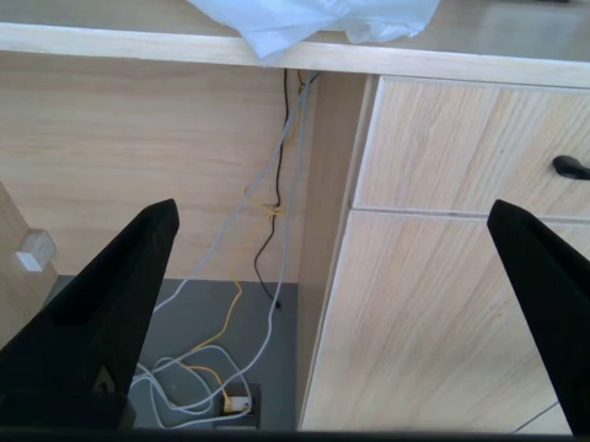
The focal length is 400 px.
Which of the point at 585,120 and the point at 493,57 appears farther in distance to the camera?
the point at 585,120

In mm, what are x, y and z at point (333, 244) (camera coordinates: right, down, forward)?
(46, 29, 474)

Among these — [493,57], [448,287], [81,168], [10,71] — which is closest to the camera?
[493,57]

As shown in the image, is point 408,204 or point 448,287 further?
point 448,287

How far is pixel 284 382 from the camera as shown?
1.129 m

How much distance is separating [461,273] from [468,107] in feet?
0.694

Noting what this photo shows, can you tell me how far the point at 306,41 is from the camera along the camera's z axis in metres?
0.283

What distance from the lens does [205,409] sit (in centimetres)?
108.2

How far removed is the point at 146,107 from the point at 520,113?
783 mm

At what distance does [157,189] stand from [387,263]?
0.768 m

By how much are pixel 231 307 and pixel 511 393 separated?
2.680 feet

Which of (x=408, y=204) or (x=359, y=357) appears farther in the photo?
(x=359, y=357)

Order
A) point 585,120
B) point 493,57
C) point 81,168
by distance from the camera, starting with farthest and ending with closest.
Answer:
point 81,168, point 585,120, point 493,57

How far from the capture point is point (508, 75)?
0.978 ft

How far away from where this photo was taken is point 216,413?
1.077 meters

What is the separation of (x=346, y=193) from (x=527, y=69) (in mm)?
188

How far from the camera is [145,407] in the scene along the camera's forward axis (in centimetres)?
108.4

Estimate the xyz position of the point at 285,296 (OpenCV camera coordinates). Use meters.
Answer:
(-0.024, 0.241, 1.288)

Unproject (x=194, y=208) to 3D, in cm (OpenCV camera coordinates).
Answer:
(-26.4, -3.1, 111.4)

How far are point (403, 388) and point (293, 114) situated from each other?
0.580 meters

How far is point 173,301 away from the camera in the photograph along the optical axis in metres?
1.279

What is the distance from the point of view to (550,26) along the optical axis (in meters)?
0.324

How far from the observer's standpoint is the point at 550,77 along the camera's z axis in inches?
11.69
